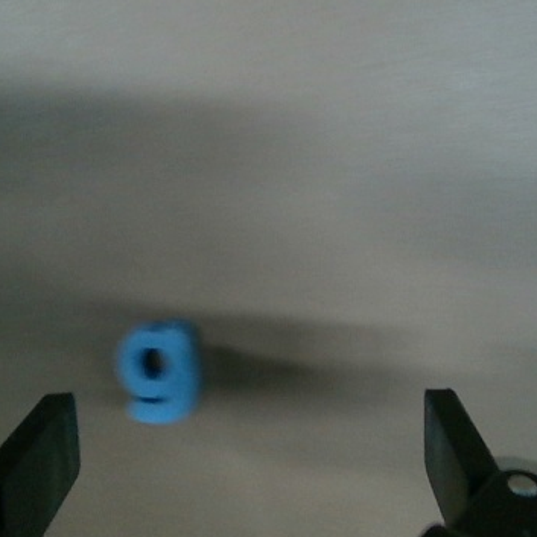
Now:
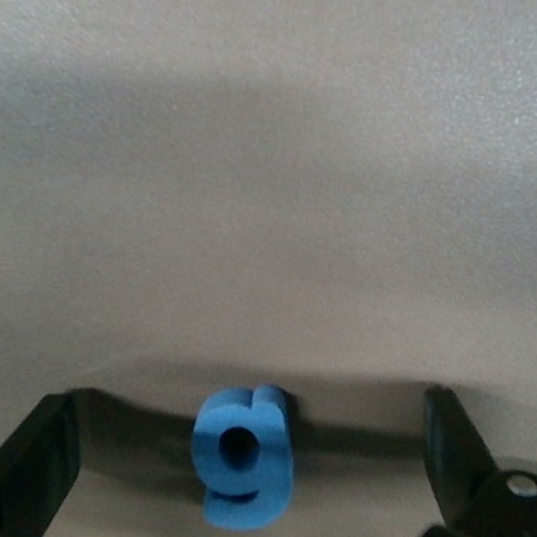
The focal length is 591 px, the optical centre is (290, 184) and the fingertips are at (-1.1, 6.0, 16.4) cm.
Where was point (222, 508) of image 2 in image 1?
[141, 407]
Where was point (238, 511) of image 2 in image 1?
[152, 410]
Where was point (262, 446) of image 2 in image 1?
[171, 362]
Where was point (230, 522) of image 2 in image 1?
[146, 418]
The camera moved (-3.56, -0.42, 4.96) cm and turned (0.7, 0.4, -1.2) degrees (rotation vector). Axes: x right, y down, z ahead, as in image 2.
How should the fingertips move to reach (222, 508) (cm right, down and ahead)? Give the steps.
Same point in image 1: (141, 407)
Lens distortion: small
Corrected for the turn = (141, 407) rotated by (-0.7, -0.4, 1.2) degrees = (131, 412)
Shift in y = 412 - 508 = -96 px
Pixels from centre = 412 - 184 = 228 px
Depth = (focal length · move down - pixels from centre · move ahead) / shift = (591 · (-0.42) - 228 · 4.96) / (-96) = (-248.22 - 1130.88) / (-96) = -1379.1 / (-96) = 14.4 cm
Right of the camera = (x - centre x) · depth / focal length = (222 - 290) · 14.4 / 591 = -1.7 cm
Down from the camera = (y - centre y) · depth / focal length = (508 - 184) · 14.4 / 591 = 7.9 cm
From the fingertips = (right, down, depth) - fingertips = (-1.7, 7.9, 14.4) - (-1.1, 6.0, 16.4) = (-0.6, 1.9, -2.0) cm
Between the fingers? maybe
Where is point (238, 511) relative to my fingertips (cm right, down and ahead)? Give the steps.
Same point in image 1: (152, 410)
Lens distortion: small
Corrected for the turn = (152, 410) rotated by (-0.7, -0.4, 1.2) degrees = (142, 416)
Shift in x = 142 - 238 = -96 px
Pixels from centre = 142 - 290 = -148 px
Depth = (focal length · move right - pixels from centre · move ahead) / shift = (591 · (-3.56) - (-148) · 4.96) / (-96) = (-2103.96 - (-734.08)) / (-96) = -1369.88 / (-96) = 14.3 cm
Right of the camera = (x - centre x) · depth / focal length = (238 - 290) · 14.3 / 591 = -1.3 cm
Down from the camera = (y - centre y) · depth / focal length = (511 - 184) · 14.3 / 591 = 7.9 cm
From the fingertips = (right, down, depth) - fingertips = (-1.3, 7.9, 14.3) - (-1.1, 6.0, 16.4) = (-0.2, 1.9, -2.1) cm
Between the fingers? maybe
